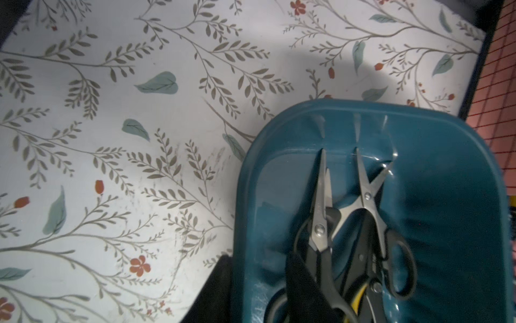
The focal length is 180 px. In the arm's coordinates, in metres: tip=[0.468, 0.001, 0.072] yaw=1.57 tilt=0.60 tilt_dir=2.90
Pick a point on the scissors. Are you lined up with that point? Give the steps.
Scissors: pixel (318, 250)
Spot straight below the gripper: (247, 234)
Error right in the picture ≈ 0.045 m
Error up in the picture ≈ -0.004 m
Picture right, in the arm's axes = (cos(yaw), sin(yaw)) = (cos(1.57), sin(1.57)) = (0.001, 1.000)
Picture up, in the arm's axes = (-sin(yaw), cos(yaw)) = (-1.000, 0.001)
Move = error right × picture right + error up × picture up = 0.045 × (0.001, 1.000) + (-0.004) × (-1.000, 0.001) = (0.004, 0.045) m
Goal = tip + move = (0.468, 0.001) + (0.004, 0.045) = (0.472, 0.046) m
Distance to move = √(0.004² + 0.045²) = 0.045 m
Lined up (within 0.02 m)? 0.045 ≥ 0.02, so no
